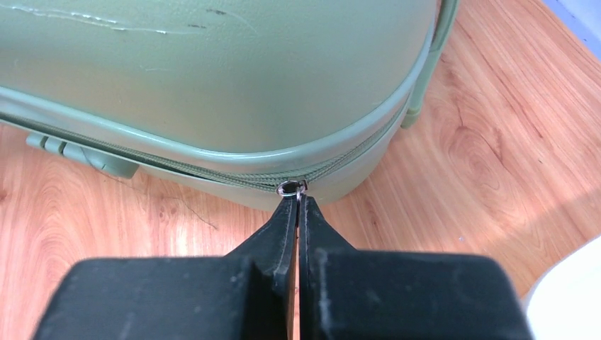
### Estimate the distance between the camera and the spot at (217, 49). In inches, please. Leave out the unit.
3.5

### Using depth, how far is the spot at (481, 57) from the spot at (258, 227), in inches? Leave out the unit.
10.8

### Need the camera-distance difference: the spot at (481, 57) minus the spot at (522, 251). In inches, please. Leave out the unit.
2.9

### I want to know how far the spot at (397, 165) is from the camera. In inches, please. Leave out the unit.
10.4

